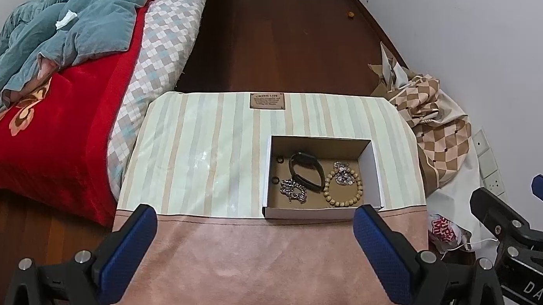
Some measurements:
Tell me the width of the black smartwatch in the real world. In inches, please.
Approximately 3.0 inches
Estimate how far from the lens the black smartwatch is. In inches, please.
Approximately 16.3 inches
